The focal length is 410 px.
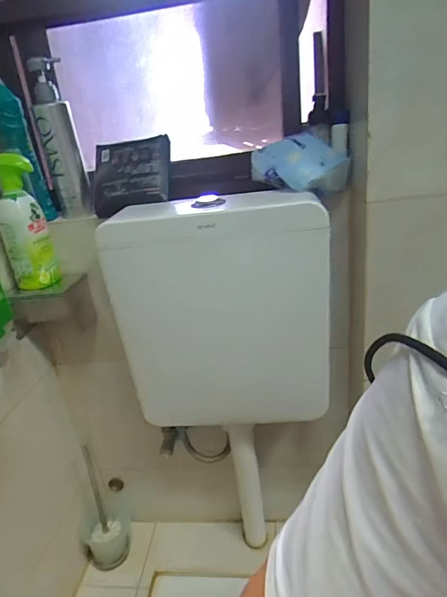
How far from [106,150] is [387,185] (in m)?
0.484

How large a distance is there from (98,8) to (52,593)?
1.095 metres

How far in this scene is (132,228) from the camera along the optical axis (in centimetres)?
61.0

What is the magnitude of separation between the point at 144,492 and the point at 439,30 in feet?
3.428

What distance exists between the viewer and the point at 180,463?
98.4cm

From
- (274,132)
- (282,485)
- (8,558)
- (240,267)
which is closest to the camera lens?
(240,267)

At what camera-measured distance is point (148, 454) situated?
0.981m

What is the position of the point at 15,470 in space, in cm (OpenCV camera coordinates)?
(-37.4, 31.0, 73.8)

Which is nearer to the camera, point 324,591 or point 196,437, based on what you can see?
point 324,591

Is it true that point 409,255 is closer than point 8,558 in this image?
Yes

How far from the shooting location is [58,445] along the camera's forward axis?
0.822 metres

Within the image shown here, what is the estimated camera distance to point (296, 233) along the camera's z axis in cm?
59.7

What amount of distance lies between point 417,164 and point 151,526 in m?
0.986

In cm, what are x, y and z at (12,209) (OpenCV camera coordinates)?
(-35.5, -14.9, 68.9)

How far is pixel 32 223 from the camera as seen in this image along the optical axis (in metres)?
0.703

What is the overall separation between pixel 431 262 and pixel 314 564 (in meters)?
0.491

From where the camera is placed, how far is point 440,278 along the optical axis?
0.604 m

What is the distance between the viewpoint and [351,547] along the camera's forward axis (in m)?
0.220

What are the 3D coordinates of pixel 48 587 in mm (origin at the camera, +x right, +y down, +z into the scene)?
(-348, 574, 813)

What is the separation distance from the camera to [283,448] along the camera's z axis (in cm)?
92.2

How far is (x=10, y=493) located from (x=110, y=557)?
342 mm

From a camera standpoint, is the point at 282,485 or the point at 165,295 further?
the point at 282,485

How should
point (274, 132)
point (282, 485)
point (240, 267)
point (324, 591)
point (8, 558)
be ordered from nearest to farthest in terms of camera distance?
point (324, 591)
point (240, 267)
point (8, 558)
point (282, 485)
point (274, 132)
